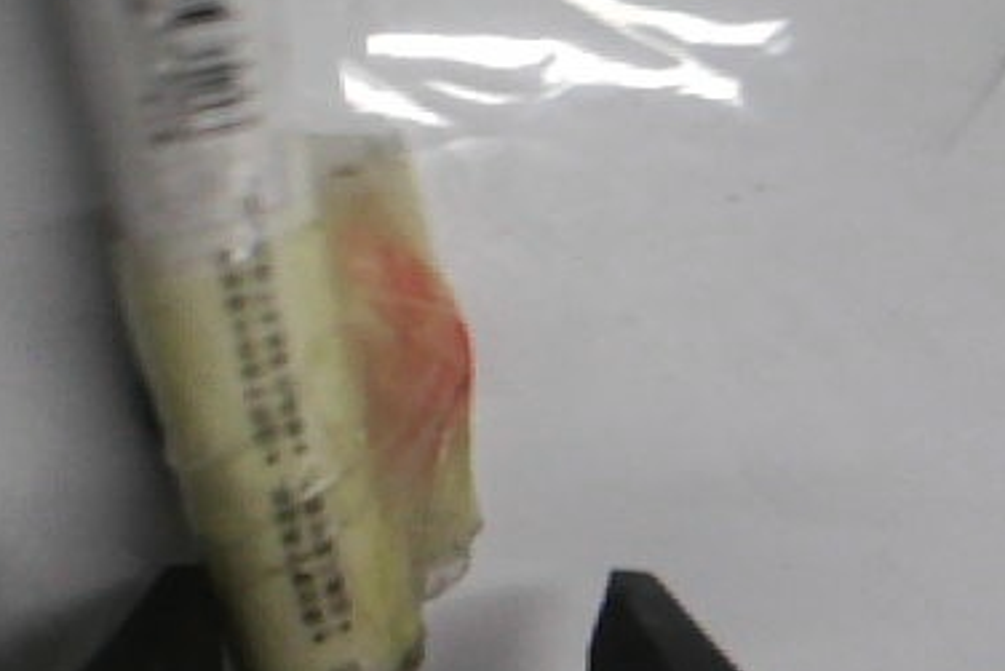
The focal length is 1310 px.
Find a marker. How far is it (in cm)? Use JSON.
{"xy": [225, 268], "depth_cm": 9.8}
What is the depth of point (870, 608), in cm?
15.0
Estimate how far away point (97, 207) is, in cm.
12.2
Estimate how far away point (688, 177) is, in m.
0.13
